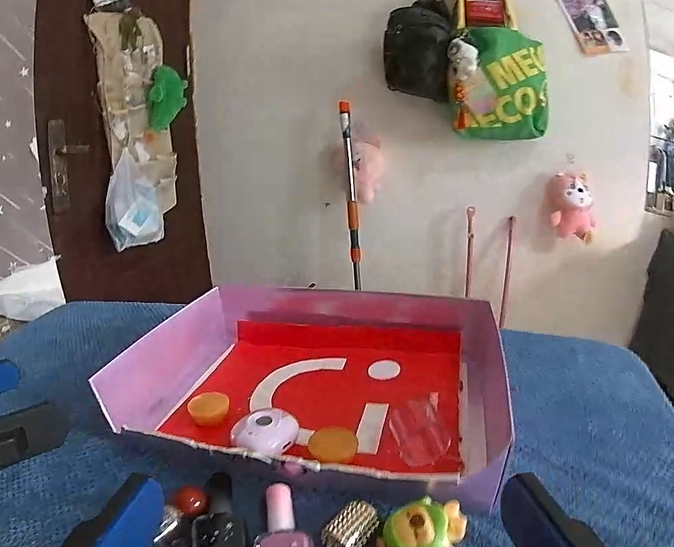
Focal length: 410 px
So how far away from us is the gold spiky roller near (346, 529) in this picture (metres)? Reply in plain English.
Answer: That's 0.201 metres.
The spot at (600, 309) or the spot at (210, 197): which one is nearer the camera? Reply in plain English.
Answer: Closer: the spot at (600, 309)
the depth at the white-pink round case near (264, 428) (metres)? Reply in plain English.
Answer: 0.288 metres from the camera.
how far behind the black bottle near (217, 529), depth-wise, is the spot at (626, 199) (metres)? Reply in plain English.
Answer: Just about 1.042 metres.
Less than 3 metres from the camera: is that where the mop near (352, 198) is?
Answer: Yes.
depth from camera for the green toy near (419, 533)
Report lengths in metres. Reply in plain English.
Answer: Roughly 0.187 metres from the viewpoint.
